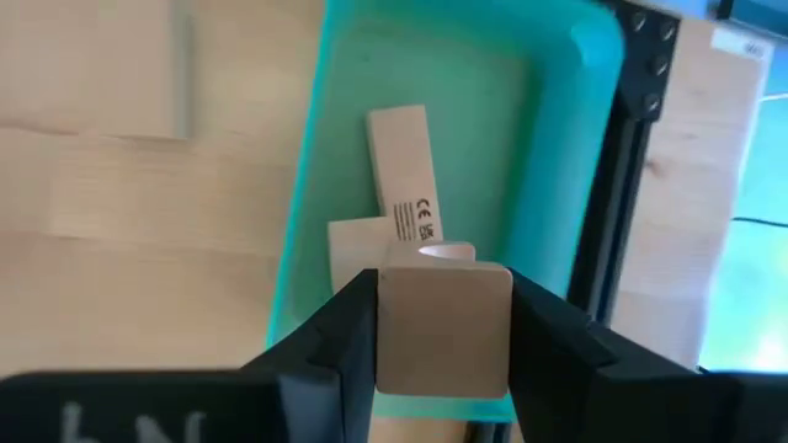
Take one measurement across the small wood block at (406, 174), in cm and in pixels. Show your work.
True span ≈ 2.9 cm
Edges: (376, 179), (433, 171)
Span in pixels = sqrt((433 - 376)^2 + (179 - 171)^2) = 58 px
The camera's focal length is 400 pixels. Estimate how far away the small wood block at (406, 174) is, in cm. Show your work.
Depth = focal length * true span / span in pixels = 400 * 2.9 / 58 = 20.0 cm
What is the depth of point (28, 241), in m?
0.191
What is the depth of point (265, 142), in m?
0.211
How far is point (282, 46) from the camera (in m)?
0.206
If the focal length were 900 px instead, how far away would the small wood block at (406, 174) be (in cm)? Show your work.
Depth = focal length * true span / span in pixels = 900 * 2.9 / 58 = 45.0 cm
